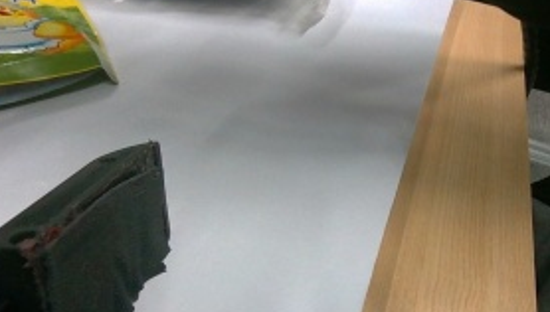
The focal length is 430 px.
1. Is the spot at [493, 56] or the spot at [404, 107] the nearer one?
The spot at [404, 107].
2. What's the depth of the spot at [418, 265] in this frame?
7.7 inches.
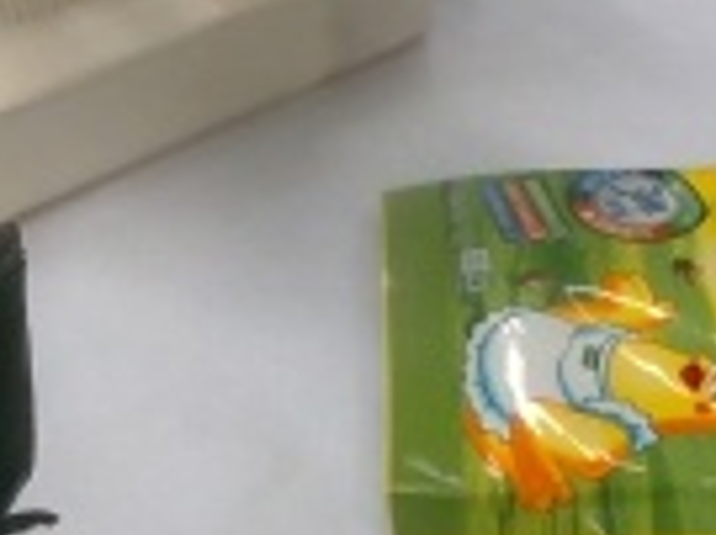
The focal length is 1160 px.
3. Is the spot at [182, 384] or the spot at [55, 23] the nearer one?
The spot at [182, 384].
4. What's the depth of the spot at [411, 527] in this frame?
11.4 inches.
